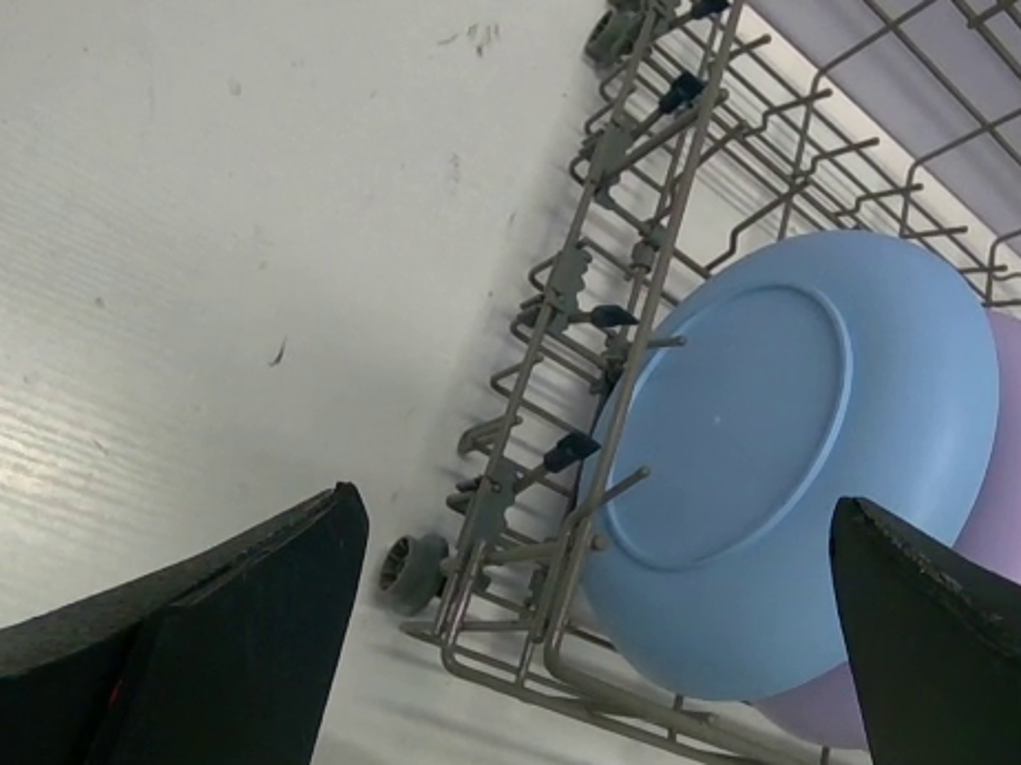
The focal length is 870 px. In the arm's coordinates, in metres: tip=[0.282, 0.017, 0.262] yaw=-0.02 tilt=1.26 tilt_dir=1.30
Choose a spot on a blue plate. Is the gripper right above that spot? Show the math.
Blue plate: at (836, 372)
Spot straight below the gripper: (233, 595)
Gap right in the image ≈ 0.139 m
Gap up in the image ≈ 0.072 m
Image right, in the arm's axes = (cos(yaw), sin(yaw)) = (cos(-0.02), sin(-0.02)) = (1.000, -0.020)
Image up, in the arm's axes = (-sin(yaw), cos(yaw)) = (0.020, 1.000)
Move = gap right × image right + gap up × image up = 0.139 × (1.000, -0.020) + 0.072 × (0.020, 1.000) = (0.140, 0.069) m
Target = tip + move = (0.282, 0.017) + (0.140, 0.069) = (0.422, 0.086) m
Distance to move = √(0.140² + 0.069²) = 0.156 m
Lined up (within 0.02 m)? 0.156 ≥ 0.02, so no
